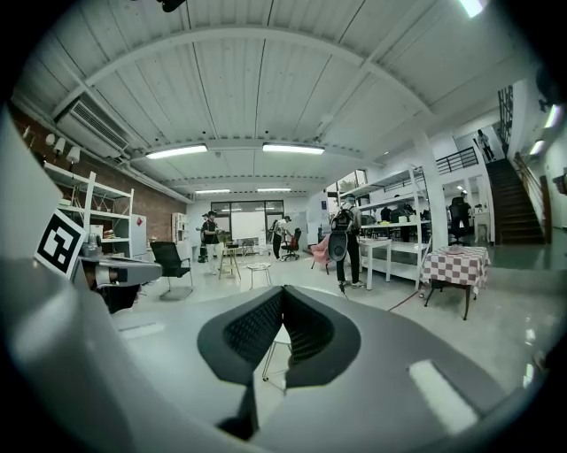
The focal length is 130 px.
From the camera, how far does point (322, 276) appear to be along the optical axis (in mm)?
2663

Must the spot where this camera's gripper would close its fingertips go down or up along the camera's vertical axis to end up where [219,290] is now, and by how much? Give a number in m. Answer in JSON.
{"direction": "down", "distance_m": 1.277}

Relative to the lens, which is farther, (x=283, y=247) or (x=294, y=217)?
(x=294, y=217)

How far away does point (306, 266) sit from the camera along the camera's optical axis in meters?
3.456

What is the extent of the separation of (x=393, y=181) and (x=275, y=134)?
2554 mm

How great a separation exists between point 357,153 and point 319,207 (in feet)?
10.185

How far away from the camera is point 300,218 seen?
5.631 metres

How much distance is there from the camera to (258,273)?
314.0 centimetres

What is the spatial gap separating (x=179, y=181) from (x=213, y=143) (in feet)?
8.310

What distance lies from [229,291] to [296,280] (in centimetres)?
131.7

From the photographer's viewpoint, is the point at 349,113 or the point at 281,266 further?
the point at 281,266

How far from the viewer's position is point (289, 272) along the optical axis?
307.4 cm

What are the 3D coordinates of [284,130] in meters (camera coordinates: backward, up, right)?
(-2.243, 1.679, 0.013)

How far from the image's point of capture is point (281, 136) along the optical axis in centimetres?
240.8

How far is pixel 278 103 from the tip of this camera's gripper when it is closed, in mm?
2335

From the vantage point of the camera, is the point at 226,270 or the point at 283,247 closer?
the point at 226,270

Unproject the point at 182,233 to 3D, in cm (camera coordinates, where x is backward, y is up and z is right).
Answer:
(-457.5, -52.6, -401.0)

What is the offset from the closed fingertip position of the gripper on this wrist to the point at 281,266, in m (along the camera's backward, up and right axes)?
(-3.553, -1.270, -0.073)

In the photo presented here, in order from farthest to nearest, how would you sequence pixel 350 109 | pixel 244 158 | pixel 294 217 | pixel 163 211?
pixel 294 217, pixel 163 211, pixel 244 158, pixel 350 109

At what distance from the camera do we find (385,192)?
6.866 meters

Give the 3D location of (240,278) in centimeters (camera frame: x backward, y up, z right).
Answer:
(-283.9, -133.4, -99.4)

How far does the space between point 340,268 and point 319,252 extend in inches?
39.89

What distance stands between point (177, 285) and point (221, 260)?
1.116 meters

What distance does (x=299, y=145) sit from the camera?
2230 millimetres

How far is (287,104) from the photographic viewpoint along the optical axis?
1654 mm

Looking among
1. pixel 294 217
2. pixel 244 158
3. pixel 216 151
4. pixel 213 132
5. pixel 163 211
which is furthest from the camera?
pixel 294 217

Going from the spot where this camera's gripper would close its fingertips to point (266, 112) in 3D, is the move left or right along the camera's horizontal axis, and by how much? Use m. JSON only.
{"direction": "left", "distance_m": 0.277}
